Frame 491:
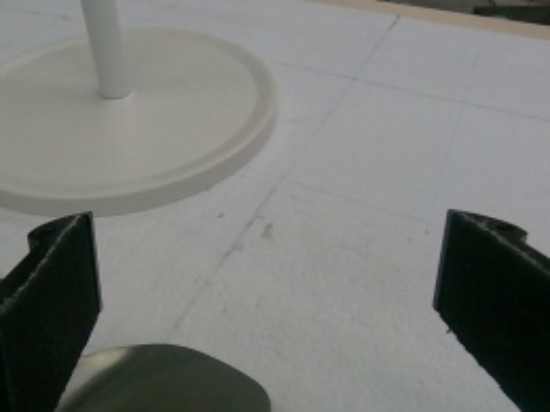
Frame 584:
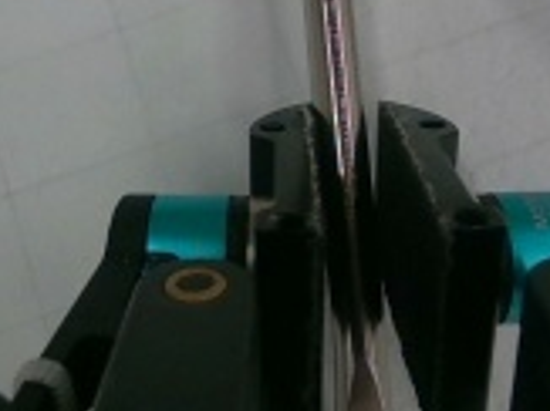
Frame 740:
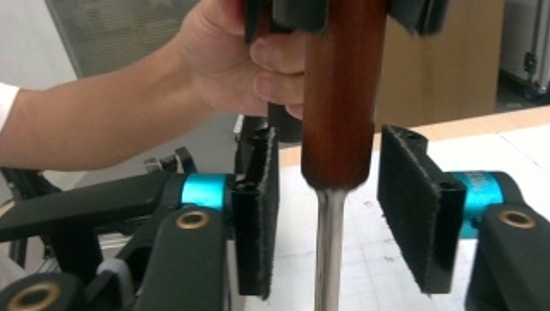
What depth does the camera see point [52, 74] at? 2.450 m
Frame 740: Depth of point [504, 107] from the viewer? 1.976 m
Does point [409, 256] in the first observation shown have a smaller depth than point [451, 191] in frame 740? no
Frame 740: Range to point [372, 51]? 0.079 m
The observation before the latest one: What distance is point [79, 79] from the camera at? 0.113 m
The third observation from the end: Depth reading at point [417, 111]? 0.304 m
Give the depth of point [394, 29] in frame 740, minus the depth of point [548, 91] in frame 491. 1.382 m
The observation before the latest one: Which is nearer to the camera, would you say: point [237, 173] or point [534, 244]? point [534, 244]
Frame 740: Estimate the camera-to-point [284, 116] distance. 0.189 m
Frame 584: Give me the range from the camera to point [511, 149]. 0.110 m
